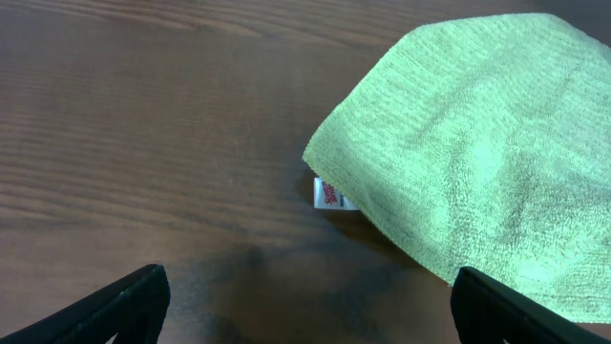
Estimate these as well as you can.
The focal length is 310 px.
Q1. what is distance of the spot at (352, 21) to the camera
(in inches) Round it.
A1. Somewhere near 12 inches.

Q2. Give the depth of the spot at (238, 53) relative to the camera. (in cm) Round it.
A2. About 26 centimeters from the camera.

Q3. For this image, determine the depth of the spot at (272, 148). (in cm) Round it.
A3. Around 22 centimeters.

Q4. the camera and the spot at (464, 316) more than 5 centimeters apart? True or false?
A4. true

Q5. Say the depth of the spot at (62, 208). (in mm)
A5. Roughly 184 millimeters from the viewpoint.

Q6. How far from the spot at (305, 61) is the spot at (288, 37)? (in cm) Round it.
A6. I'd say 3 centimeters.

